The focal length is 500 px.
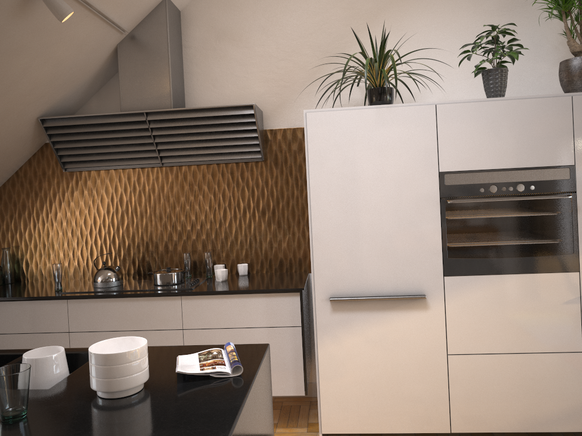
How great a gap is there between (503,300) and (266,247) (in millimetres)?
1670

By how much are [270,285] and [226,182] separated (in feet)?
3.07

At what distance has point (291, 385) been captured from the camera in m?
3.15

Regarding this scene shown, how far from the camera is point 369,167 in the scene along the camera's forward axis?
2.90 meters

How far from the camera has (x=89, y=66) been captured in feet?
11.4

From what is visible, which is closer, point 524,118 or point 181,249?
point 524,118

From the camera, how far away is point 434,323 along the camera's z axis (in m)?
2.88

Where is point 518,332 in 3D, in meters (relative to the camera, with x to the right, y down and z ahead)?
(1.28, 0.77, 2.84)

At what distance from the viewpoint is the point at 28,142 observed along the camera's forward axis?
3.70 metres

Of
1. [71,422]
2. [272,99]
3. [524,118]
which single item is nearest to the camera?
[71,422]

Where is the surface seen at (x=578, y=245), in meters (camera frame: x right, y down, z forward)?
(1.60, 0.27, 2.81)

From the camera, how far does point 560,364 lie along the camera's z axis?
2.83 metres

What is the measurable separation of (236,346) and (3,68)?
2099 millimetres

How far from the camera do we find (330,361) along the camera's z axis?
2.94 m

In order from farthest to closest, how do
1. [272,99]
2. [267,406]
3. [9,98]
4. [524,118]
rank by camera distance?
[272,99], [9,98], [524,118], [267,406]

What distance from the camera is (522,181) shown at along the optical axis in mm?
2825

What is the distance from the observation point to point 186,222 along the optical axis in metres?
3.80

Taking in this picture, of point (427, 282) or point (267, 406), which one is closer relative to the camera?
point (267, 406)

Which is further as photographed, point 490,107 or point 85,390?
point 490,107

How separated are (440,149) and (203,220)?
6.00ft

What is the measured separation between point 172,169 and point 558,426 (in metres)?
2.99

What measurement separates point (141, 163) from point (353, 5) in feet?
6.36

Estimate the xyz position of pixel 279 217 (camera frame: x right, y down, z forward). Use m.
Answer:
(-0.09, 0.16, 3.74)
